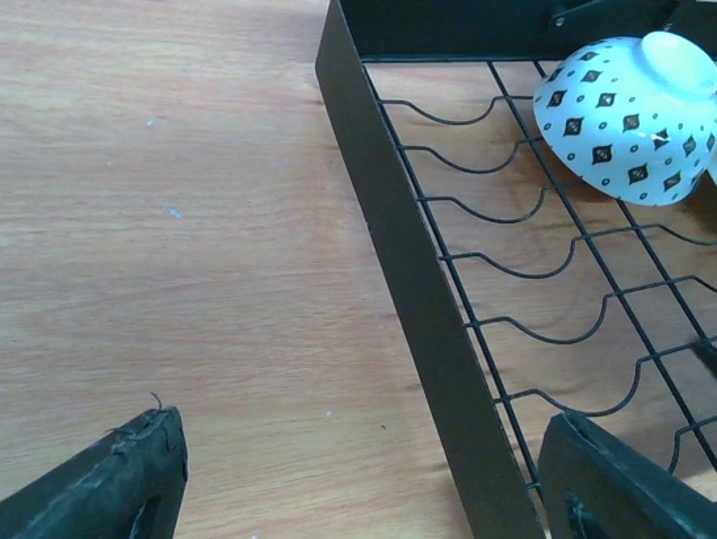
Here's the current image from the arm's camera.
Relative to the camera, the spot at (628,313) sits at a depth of 292 mm.
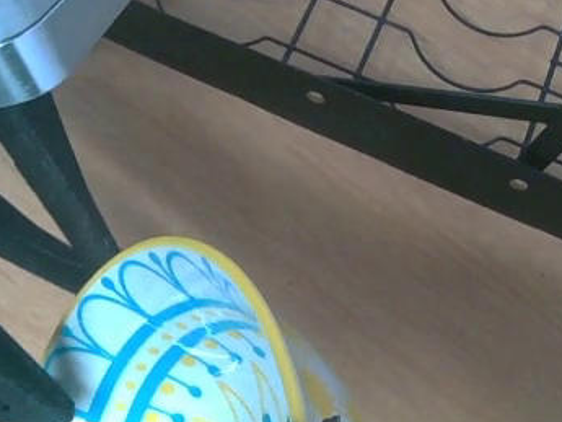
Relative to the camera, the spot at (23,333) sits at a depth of 296 mm.
